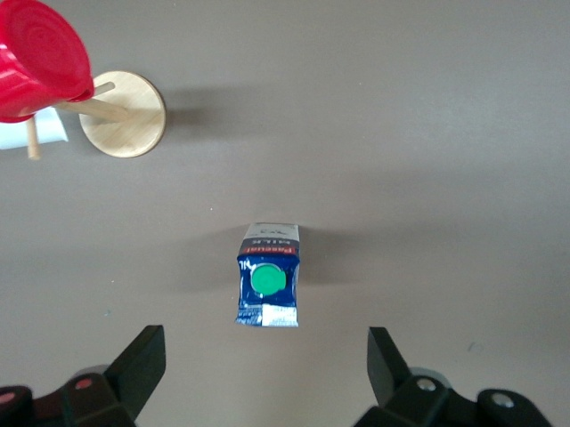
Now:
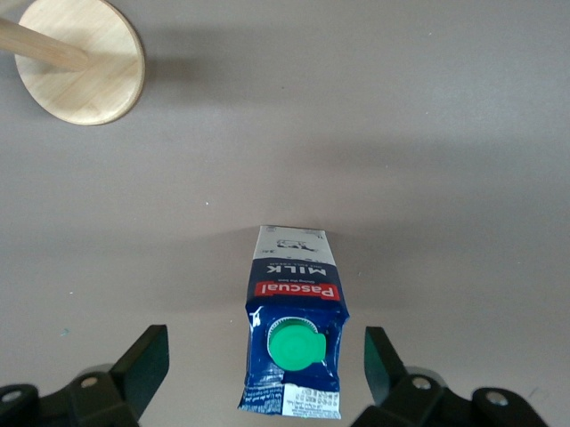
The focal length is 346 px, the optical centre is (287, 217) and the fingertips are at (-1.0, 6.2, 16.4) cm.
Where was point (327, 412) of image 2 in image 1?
[289, 322]
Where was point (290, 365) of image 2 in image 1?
[264, 290]
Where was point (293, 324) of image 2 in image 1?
[266, 266]
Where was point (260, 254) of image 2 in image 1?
[248, 236]
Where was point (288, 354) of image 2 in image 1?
[263, 283]
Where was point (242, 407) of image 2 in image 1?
[237, 320]
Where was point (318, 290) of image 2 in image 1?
[282, 249]
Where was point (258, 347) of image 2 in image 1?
[245, 282]
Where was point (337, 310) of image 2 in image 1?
[293, 259]
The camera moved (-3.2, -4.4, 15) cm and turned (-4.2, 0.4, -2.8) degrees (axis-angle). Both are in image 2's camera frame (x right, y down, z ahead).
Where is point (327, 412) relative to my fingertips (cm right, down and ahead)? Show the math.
Same point in image 1: (289, 322)
Lens distortion: small
Without the rotation = (289, 322) rotated by (4.2, -0.4, 2.8) degrees = (282, 295)
Parallax in y = 295 - 412 = -117 px
Pixels from centre = 295 - 217 = 78 px
Depth = (focal length * move down - pixels from centre * move ahead) / parallax = (346 * (-4.4) - 78 * 15) / (-117) = (-1522.4 - 1170) / (-117) = -2692.4 / (-117) = 23.0 cm
Right of the camera = (x - centre x) * depth / focal length = (327 - 287) * 23.0 / 346 = 2.7 cm
Down from the camera = (y - centre y) * depth / focal length = (412 - 217) * 23.0 / 346 = 13.0 cm
From the fingertips = (right, down, depth) - fingertips = (2.7, 13.0, 23.0) - (-1.0, 6.2, 16.4) = (3.7, 6.8, 6.6) cm
Is that point where the fingertips would close? no
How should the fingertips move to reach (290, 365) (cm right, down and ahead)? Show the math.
Same point in image 1: (264, 290)
Lens distortion: small
Without the rotation = (264, 290) rotated by (4.2, -0.4, 2.8) degrees = (259, 263)
Parallax in y = 263 - 365 = -102 px
Pixels from centre = 263 - 217 = 46 px
Depth = (focal length * move down - pixels from centre * move ahead) / parallax = (346 * (-4.4) - 46 * 15) / (-102) = (-1522.4 - 690) / (-102) = -2212.4 / (-102) = 21.7 cm
Right of the camera = (x - centre x) * depth / focal length = (290 - 287) * 21.7 / 346 = 0.2 cm
Down from the camera = (y - centre y) * depth / focal length = (365 - 217) * 21.7 / 346 = 9.3 cm
From the fingertips = (right, down, depth) - fingertips = (0.2, 9.3, 21.7) - (-1.0, 6.2, 16.4) = (1.2, 3.1, 5.3) cm
Is that point where the fingertips would close? no
